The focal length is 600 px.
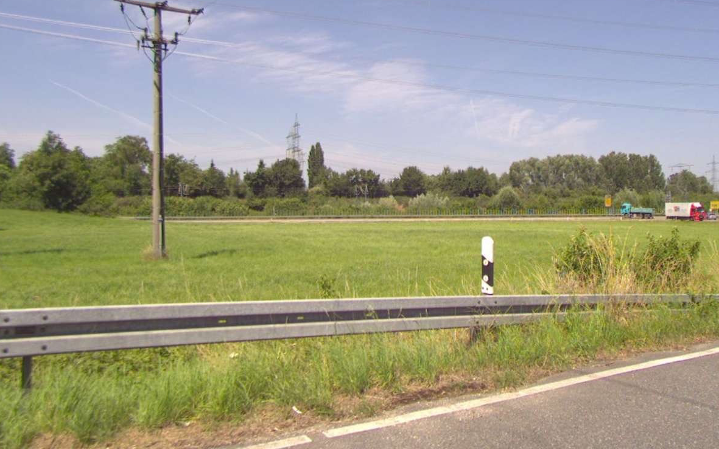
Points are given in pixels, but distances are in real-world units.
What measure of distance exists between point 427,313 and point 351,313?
2.17 meters

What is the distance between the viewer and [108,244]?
46.2 metres

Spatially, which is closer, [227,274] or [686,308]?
[686,308]

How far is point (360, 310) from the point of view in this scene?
695 inches

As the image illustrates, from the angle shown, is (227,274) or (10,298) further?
(227,274)

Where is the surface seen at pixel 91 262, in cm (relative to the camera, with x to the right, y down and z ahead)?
(-1493, 202, 3476)

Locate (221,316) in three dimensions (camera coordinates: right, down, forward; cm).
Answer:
(-368, 235, 1654)

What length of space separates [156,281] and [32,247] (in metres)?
26.4

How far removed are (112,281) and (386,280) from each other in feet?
32.3

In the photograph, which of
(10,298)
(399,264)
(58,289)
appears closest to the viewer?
(10,298)

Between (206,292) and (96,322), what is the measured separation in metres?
4.70

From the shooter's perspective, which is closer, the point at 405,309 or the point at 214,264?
the point at 405,309

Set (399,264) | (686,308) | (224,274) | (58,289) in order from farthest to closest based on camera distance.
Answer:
1. (399,264)
2. (224,274)
3. (58,289)
4. (686,308)

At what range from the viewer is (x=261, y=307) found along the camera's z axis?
58.0 ft

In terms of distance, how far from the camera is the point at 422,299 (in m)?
19.4

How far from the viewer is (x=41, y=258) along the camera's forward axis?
36721mm

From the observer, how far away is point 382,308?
17714 mm

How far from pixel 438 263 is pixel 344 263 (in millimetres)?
4531

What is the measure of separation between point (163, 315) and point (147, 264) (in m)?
16.0

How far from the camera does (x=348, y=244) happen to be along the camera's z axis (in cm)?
4450

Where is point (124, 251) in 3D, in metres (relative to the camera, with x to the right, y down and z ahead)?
(-15.22, 1.67, 40.31)

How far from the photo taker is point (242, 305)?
17541 millimetres

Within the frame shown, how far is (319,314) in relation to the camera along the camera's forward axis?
666 inches
